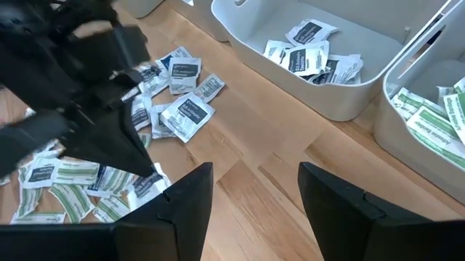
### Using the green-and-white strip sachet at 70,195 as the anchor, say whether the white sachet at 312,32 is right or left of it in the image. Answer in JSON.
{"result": "right"}

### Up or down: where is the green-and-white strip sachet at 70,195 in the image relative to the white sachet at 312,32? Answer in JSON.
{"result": "down"}

